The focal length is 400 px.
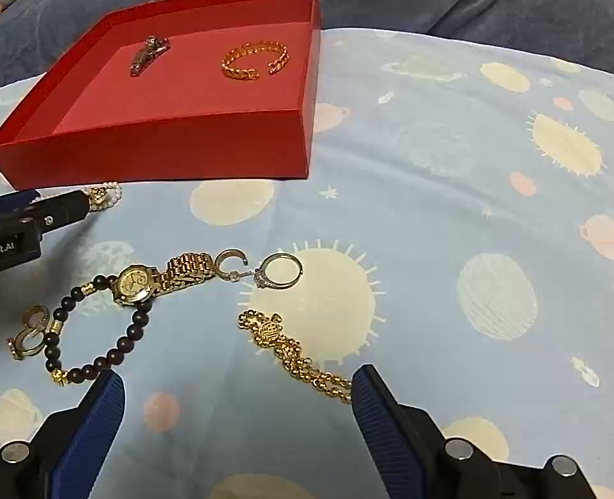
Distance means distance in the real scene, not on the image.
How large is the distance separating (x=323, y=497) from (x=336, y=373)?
54mm

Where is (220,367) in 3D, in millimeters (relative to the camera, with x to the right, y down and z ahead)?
(-38, 53, 170)

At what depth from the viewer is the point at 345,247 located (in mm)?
204

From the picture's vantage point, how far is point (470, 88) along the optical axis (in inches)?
11.08

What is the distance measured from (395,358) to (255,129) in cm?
13.4

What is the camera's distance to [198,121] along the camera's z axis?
7.84 inches

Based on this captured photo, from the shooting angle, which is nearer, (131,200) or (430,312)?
(430,312)

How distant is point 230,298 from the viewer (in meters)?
0.191

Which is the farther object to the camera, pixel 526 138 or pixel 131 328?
pixel 526 138

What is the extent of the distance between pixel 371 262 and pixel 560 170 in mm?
161

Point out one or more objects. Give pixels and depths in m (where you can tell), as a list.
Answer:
- gold watch [138, 283]: 0.186 m
- dark bead bracelet [100, 342]
- gold chain [287, 351]
- ring [281, 270]

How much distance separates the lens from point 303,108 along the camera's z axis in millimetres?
200

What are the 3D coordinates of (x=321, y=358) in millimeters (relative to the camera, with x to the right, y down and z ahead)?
(7, 48, 171)

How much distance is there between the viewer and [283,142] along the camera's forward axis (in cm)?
20.9

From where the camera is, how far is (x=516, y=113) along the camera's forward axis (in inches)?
10.41

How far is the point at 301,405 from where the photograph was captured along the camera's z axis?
159 millimetres

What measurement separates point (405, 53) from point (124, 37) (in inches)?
12.18
